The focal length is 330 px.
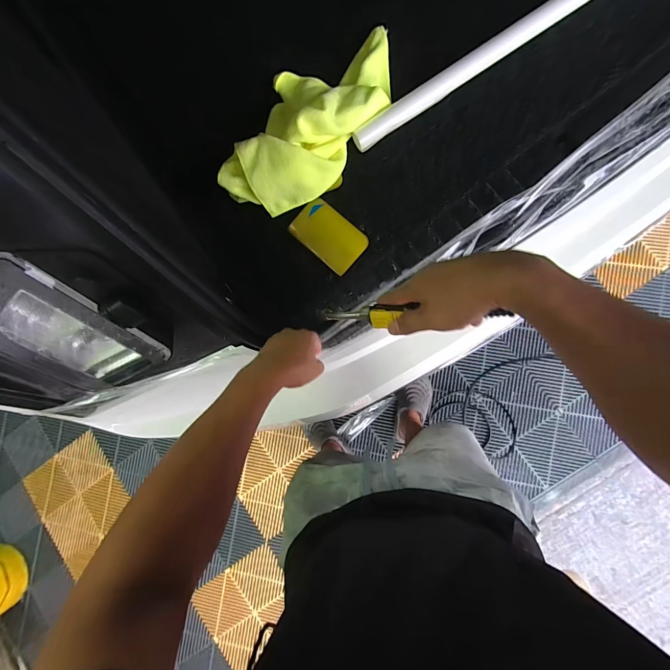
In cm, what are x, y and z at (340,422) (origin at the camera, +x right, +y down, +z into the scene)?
(2.2, 32.9, 124.4)

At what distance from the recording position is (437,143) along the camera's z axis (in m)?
0.522

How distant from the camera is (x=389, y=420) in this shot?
1.225 meters

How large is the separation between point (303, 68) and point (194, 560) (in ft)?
2.321

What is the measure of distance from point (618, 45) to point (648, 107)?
0.113m

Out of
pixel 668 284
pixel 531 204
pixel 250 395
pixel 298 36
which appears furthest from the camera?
pixel 668 284

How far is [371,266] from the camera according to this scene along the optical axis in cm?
52.6

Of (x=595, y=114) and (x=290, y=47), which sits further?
(x=290, y=47)

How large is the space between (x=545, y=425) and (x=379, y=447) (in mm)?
574

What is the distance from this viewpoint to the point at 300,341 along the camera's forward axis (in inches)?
16.59

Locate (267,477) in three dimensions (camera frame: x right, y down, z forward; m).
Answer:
(-0.259, 0.551, 1.272)

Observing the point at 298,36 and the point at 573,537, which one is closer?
the point at 298,36

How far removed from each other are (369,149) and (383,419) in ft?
3.088

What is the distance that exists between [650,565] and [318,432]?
1212 mm

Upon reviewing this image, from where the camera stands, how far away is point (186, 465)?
0.292m

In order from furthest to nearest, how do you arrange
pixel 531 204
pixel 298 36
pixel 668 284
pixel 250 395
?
pixel 668 284, pixel 298 36, pixel 531 204, pixel 250 395

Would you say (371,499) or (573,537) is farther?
(573,537)

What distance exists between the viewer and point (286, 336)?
43.4cm

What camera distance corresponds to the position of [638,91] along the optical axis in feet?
1.559

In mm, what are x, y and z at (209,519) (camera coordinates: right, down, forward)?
(-110, 161, 288)

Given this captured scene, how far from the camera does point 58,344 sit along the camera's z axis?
1.350ft

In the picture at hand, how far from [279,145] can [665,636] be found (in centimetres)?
185.9

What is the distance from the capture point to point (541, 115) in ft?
1.652
